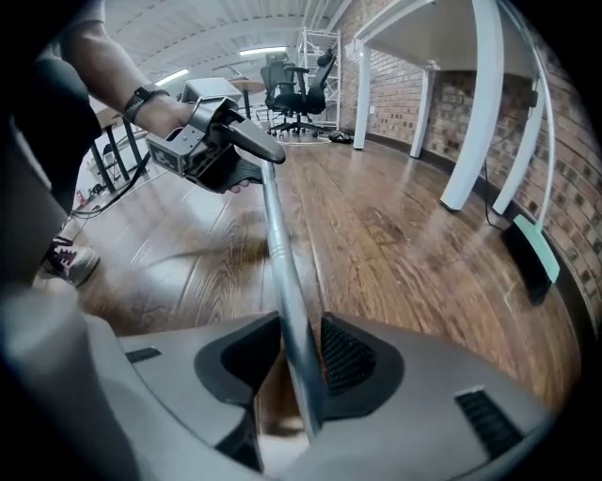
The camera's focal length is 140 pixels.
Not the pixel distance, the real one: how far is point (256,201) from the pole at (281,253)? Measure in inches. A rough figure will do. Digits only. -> 8
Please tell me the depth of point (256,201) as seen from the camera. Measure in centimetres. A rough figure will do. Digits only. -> 29
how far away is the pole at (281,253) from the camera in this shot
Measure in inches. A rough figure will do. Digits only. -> 5
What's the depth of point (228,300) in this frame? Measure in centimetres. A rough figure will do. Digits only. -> 14
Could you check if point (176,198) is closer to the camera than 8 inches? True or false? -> False
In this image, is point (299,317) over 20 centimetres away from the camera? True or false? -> False
